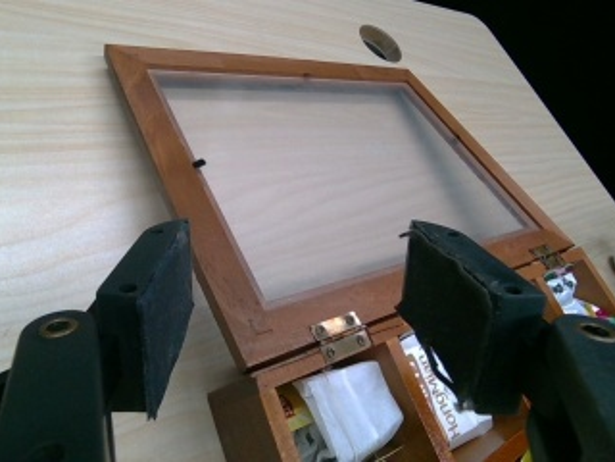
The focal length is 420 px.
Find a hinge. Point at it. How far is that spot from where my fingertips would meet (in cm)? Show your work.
Where the fingertips would meet: at (300, 258), depth ≈ 11.4 cm
Hinge: at (341, 332), depth ≈ 16.6 cm
Forward = object depth - fingertip depth = 16.6 - 11.4 = 5.2 cm
Right of the fingertips ≈ 2.1 cm
Down from the fingertips ≈ 3.3 cm
Straight-line distance = √(forward² + right² + down²) = √(5.2² + 2.1² + 3.3²) = 6.5 cm
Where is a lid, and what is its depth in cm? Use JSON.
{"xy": [312, 153], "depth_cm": 28.4}
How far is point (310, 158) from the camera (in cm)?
28.1
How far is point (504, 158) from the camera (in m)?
0.401
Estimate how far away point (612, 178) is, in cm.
57.7
